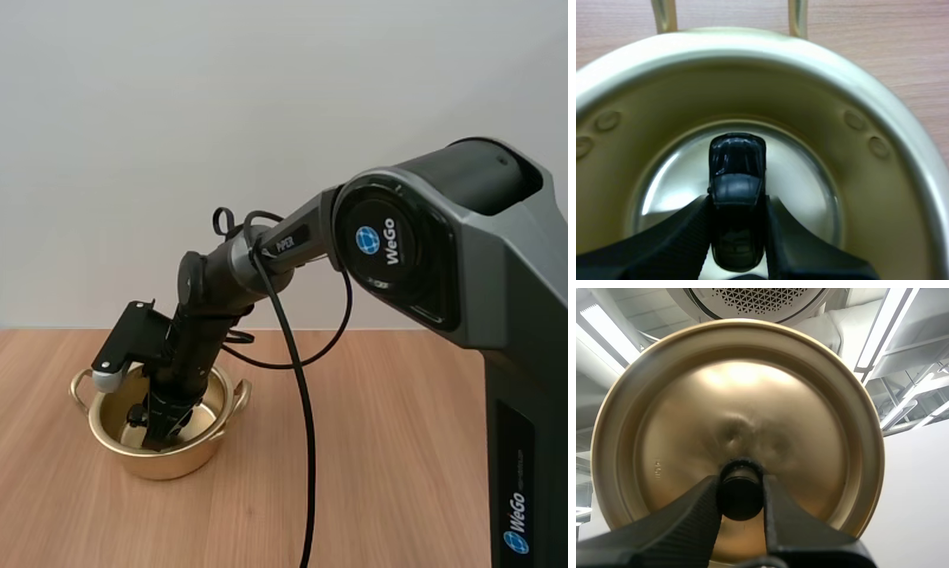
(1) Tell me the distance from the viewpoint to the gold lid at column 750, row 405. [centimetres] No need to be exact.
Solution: 14 centimetres
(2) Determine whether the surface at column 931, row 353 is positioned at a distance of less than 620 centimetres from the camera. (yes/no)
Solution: Yes
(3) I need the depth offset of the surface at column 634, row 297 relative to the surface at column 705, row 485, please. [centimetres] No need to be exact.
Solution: 215 centimetres
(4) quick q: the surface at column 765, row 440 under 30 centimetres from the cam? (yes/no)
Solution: Yes
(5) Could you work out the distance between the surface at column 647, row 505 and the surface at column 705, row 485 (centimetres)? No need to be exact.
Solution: 6 centimetres
